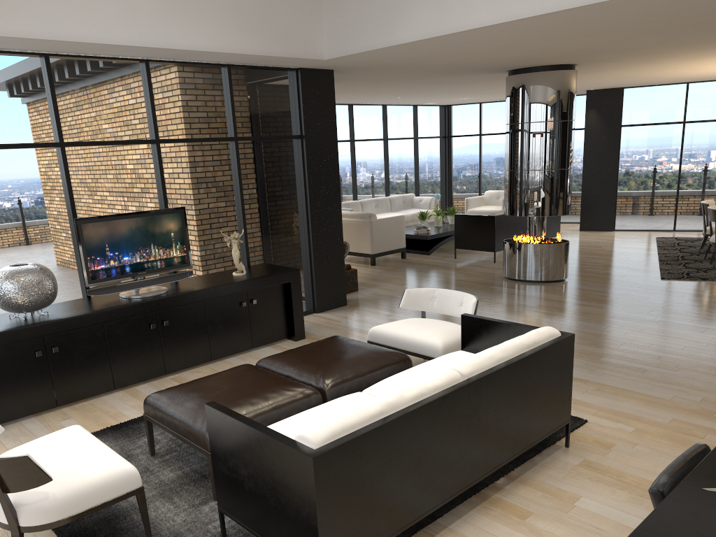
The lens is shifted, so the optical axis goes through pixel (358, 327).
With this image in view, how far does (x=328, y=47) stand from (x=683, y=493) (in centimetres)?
572

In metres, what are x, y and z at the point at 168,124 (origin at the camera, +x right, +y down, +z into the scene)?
(-1.79, -1.92, 5.83)

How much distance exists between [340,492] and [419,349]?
2411mm

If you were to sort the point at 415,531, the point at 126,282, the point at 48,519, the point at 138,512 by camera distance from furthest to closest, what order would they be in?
the point at 126,282
the point at 138,512
the point at 415,531
the point at 48,519

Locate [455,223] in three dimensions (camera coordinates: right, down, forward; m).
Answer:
(1.62, -1.73, 10.26)

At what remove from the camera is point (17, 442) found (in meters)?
4.37

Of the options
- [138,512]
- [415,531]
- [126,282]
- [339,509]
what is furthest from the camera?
[126,282]

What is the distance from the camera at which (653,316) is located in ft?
21.6

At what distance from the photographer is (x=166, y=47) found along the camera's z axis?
504 cm

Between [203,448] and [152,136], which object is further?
[152,136]

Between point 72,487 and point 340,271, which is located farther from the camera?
point 340,271

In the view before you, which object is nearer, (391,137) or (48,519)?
(48,519)

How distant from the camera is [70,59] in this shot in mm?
5158

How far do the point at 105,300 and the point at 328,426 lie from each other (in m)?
3.46

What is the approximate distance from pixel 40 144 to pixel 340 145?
805cm

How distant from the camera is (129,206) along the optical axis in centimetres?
571

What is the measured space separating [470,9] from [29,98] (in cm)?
361

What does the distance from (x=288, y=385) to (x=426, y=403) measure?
130 centimetres

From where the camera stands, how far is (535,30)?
5.11 meters

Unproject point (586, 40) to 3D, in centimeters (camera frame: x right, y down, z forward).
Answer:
(214, -269, 577)

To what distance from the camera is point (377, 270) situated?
32.2 feet

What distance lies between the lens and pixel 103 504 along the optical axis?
296 centimetres

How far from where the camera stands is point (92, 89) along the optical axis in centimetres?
532
